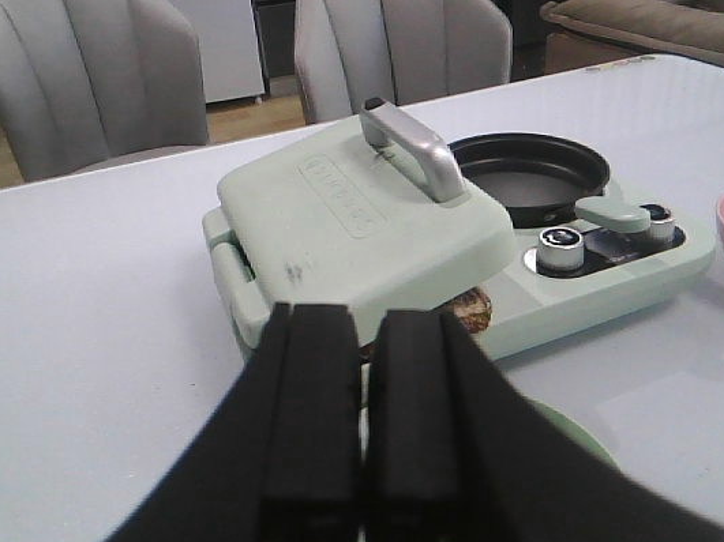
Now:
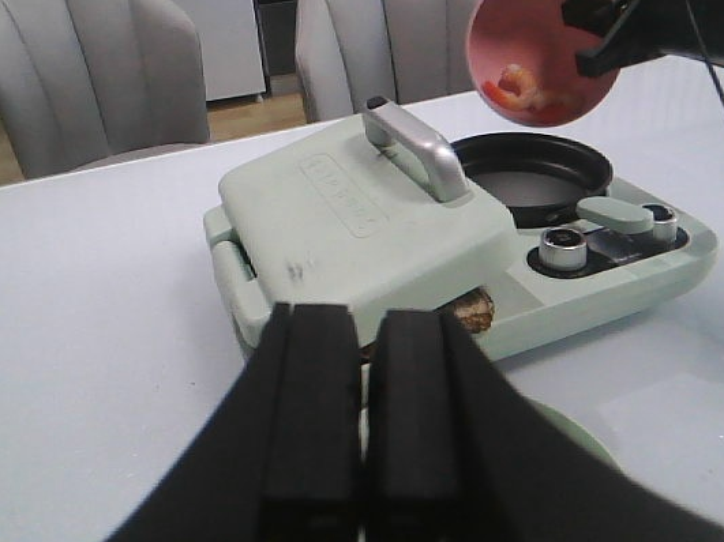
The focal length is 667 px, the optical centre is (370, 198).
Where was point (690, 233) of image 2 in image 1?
[687, 232]
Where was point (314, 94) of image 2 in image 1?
[313, 96]
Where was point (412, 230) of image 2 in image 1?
[410, 231]
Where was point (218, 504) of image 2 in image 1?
on the gripper
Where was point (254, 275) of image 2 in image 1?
[253, 277]
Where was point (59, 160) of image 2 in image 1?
[58, 162]
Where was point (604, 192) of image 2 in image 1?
[602, 192]
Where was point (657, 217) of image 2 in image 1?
[654, 216]
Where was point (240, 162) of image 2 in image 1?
[239, 164]
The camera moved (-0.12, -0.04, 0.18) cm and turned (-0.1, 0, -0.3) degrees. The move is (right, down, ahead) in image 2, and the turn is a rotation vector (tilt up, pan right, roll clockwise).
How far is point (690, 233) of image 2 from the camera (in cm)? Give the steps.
Same point in image 1: (687, 232)
Lens distortion: small
Without the rotation = (687, 232) rotated by (0.1, 0, 0.3) degrees = (687, 232)
Disparity in x = 687 - 690 = -3 px, too small to triangulate
Depth ≈ 52.1 cm
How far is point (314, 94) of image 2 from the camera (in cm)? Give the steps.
Same point in image 1: (313, 96)
Lens distortion: small
Without the rotation = (313, 96) rotated by (0.1, 0, 0.3) degrees = (314, 95)
Disparity in y = 95 - 94 = 1 px, too small to triangulate
Depth ≈ 134.8 cm
